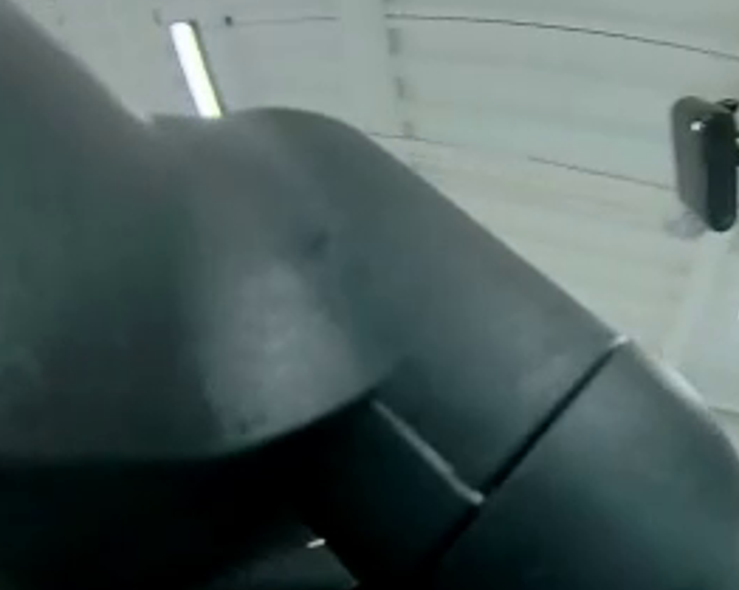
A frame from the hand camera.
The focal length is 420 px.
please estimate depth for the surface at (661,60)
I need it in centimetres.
124.7 centimetres
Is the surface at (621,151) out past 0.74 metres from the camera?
yes
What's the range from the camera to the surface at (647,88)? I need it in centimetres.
135.4 centimetres
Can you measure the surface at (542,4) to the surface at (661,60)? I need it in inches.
21.0 inches
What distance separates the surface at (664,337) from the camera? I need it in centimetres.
216.3 centimetres
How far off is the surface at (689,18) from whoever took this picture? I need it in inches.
42.4 inches
